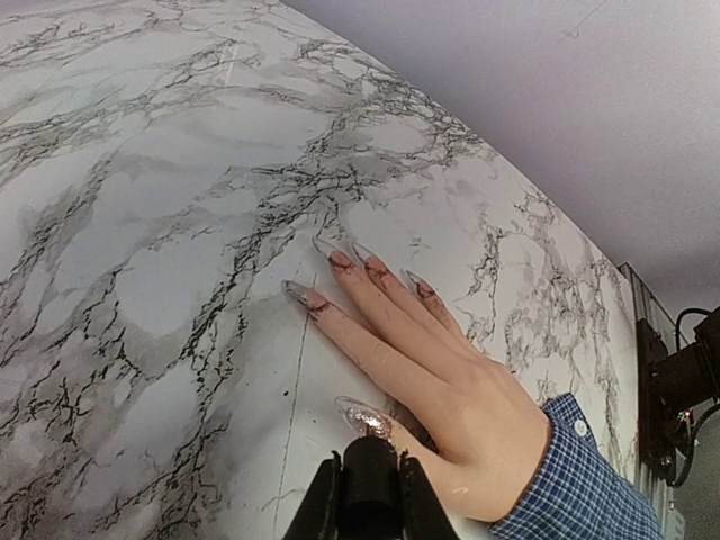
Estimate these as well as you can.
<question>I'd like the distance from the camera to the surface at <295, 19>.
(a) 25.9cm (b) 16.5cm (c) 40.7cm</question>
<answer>c</answer>
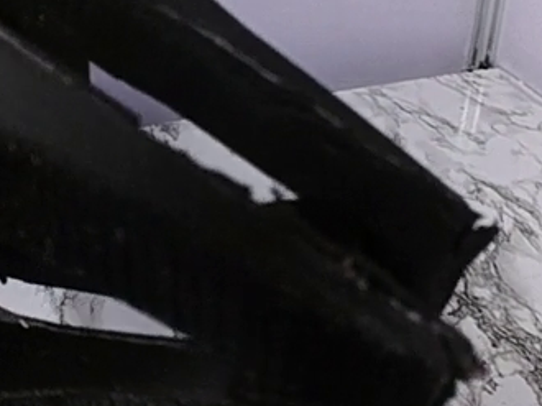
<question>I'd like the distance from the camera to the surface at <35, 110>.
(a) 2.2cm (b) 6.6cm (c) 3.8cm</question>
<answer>c</answer>
